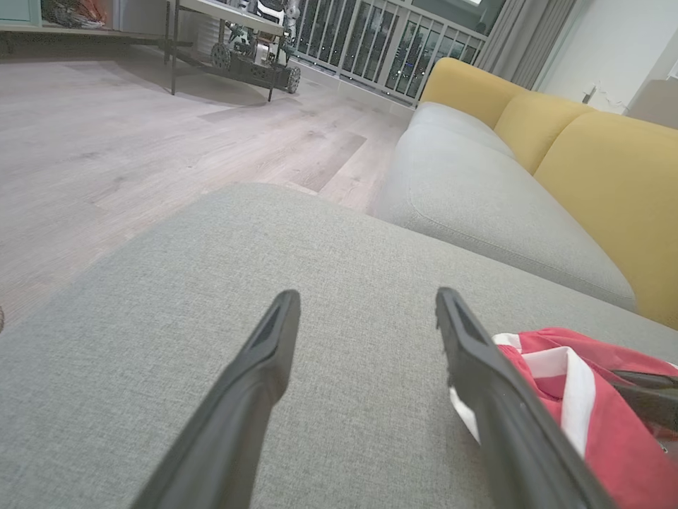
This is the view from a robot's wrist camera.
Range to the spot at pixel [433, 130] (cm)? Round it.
about 141 centimeters
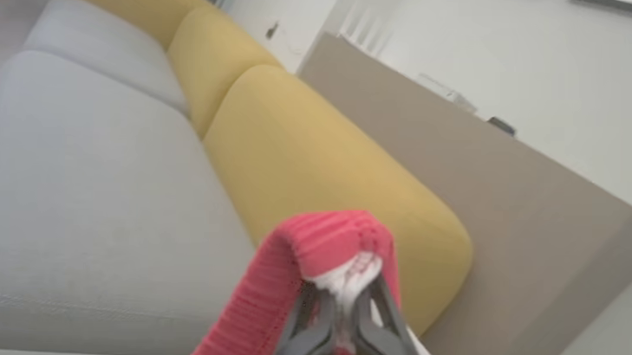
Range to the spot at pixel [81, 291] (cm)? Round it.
about 60 centimeters
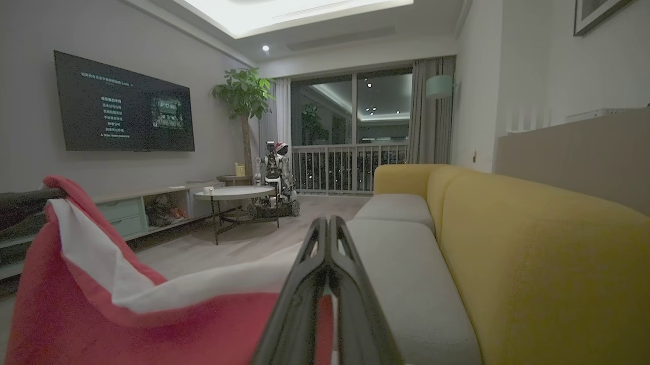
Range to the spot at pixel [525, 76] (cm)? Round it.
about 148 centimeters
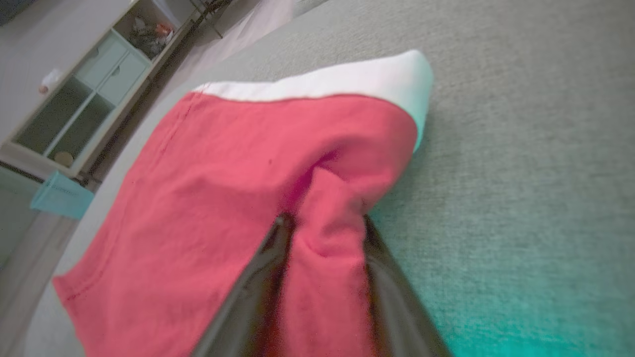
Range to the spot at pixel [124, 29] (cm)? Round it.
about 191 centimeters
